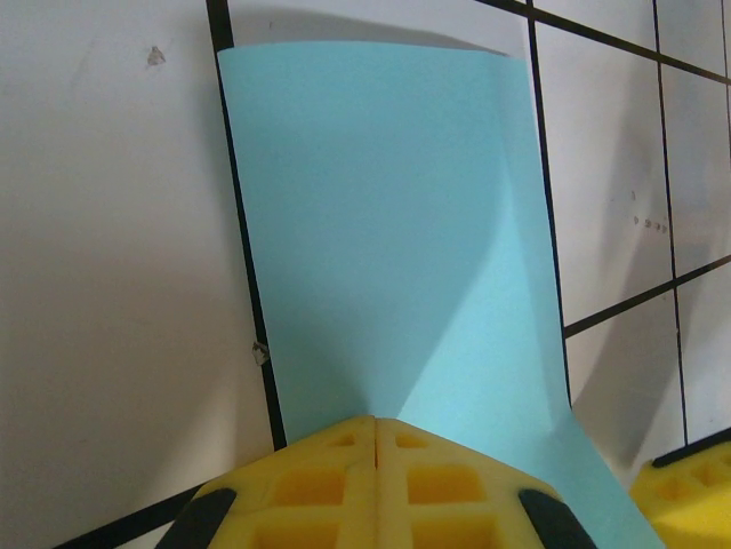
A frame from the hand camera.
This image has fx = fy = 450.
the sheet located at (390,230) distance from lens:
98 mm
the spot at pixel (705,135) distance from lens:
232 mm
the spot at pixel (383,426) distance from lens:
86 mm
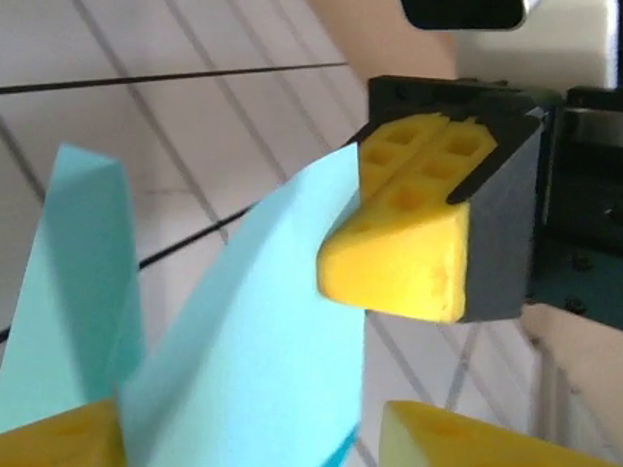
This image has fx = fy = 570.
the paper located at (252,376) distance from lens:
115 mm
the spot at pixel (593,392) distance from lens:
734 mm
the spot at pixel (113,13) distance from lens:
341 mm
